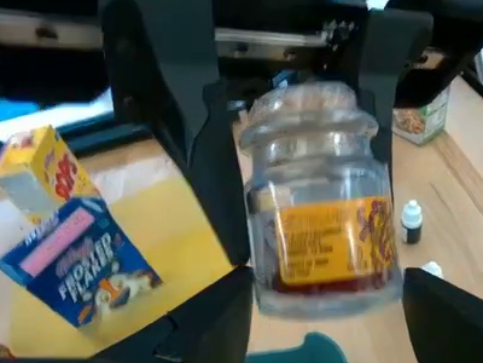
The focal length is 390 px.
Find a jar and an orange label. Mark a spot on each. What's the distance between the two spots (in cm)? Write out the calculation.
Jar: at (318, 194), depth ≈ 10.0 cm
Orange label: at (333, 235), depth ≈ 9.9 cm
Difference in the image plane ≈ 1.1 cm
Depth difference = 10.0 - 9.9 = 0.1 cm
Straight-line distance = sqrt(difference in the image plane^2 + depth difference^2) = sqrt(1.1^2 + 0.1^2) = 1.1 cm
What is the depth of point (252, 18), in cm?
13.7
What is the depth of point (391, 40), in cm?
13.3
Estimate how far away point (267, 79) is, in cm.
16.4
